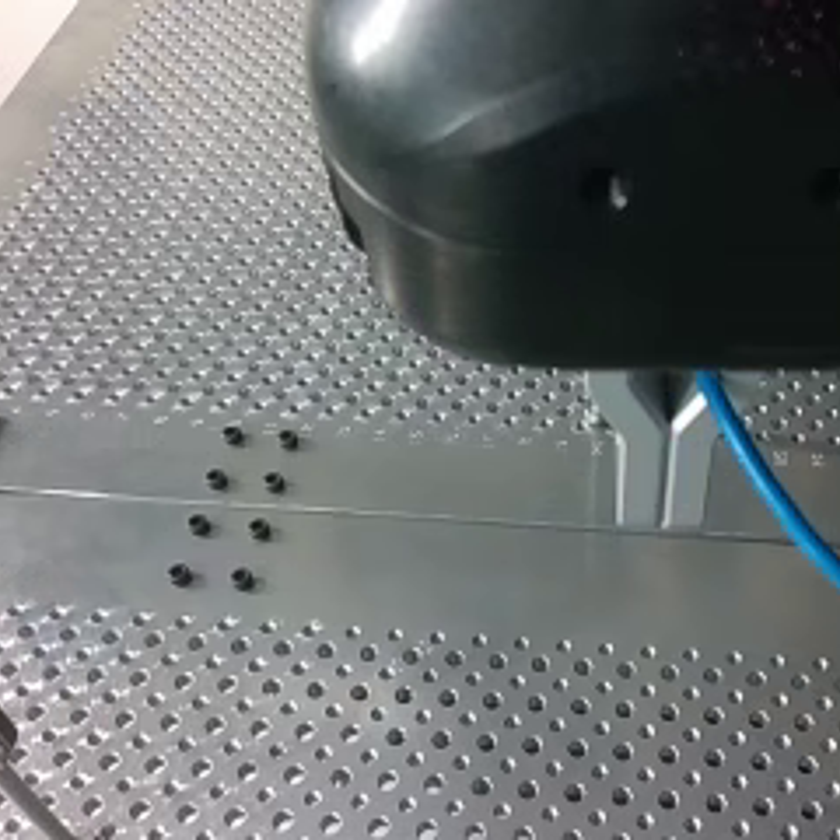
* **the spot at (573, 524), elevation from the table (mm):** 0
